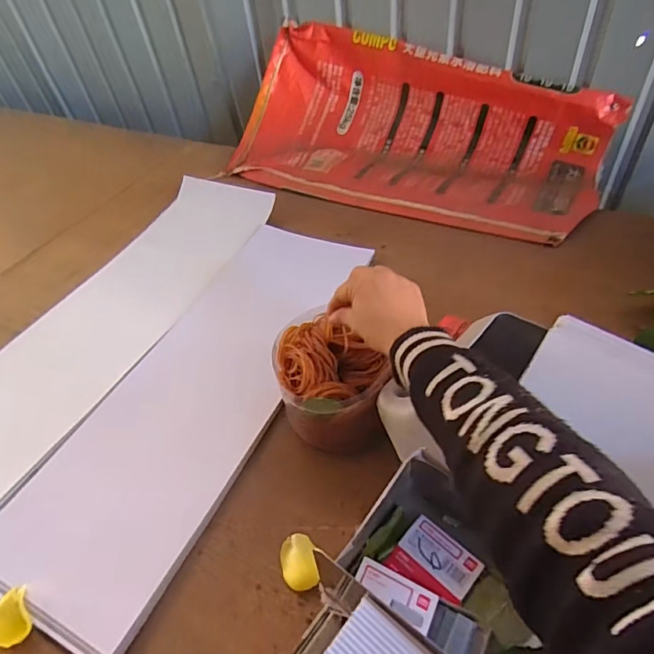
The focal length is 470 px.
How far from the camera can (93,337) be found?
2.450 feet

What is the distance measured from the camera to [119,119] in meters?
1.444

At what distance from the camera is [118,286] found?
77.3 cm

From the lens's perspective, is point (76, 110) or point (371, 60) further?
point (76, 110)

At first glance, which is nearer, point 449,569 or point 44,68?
point 449,569

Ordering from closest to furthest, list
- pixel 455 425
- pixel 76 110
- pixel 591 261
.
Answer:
1. pixel 455 425
2. pixel 591 261
3. pixel 76 110

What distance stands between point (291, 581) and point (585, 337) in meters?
0.362

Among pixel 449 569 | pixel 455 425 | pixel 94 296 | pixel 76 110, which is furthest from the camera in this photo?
pixel 76 110

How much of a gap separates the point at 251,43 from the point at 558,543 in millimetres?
1171

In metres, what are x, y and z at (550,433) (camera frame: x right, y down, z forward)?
(0.126, 0.060, 0.266)

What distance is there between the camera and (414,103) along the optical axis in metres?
0.975

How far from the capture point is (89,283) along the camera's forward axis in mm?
765

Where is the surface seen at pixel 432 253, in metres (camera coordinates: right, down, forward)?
(0.167, -0.116, 0.746)

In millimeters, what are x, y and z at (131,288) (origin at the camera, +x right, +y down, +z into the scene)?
(-323, -63, 778)

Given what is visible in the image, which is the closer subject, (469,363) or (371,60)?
(469,363)

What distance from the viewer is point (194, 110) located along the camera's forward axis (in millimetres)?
1317

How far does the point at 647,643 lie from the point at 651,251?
68.1 centimetres

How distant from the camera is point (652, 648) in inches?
6.95

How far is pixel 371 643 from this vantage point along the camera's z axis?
269mm

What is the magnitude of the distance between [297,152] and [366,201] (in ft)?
0.784

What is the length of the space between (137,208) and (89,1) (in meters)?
0.688

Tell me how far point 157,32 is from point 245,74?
275 millimetres

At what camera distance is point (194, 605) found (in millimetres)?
439
